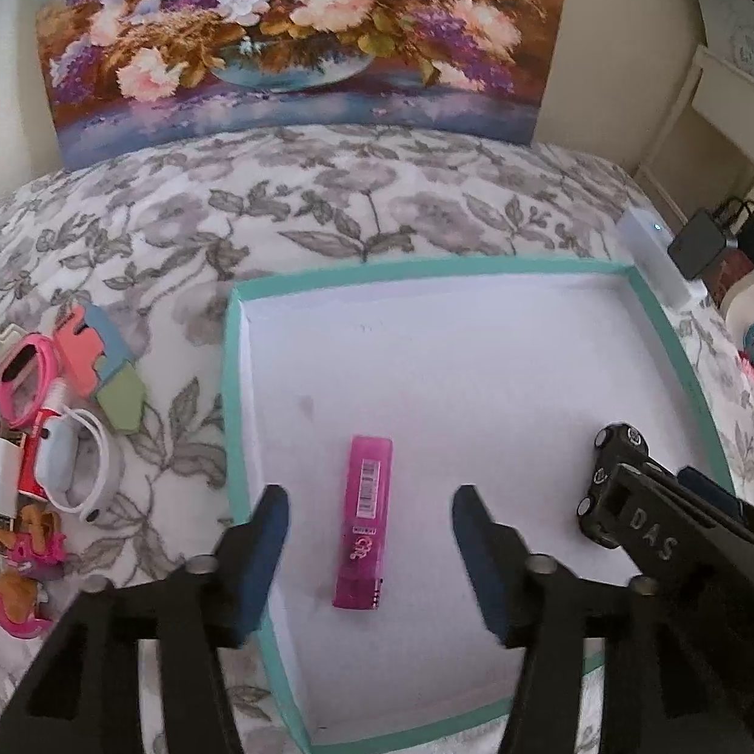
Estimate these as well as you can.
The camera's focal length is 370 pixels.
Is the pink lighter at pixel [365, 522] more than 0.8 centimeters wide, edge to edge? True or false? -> true
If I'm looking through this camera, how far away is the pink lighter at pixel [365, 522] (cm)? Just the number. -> 15.8
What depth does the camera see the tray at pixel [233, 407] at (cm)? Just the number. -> 16.2
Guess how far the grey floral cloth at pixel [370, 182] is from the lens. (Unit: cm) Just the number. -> 27.8
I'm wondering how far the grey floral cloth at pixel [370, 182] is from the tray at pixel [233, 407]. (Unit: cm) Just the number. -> 22.8
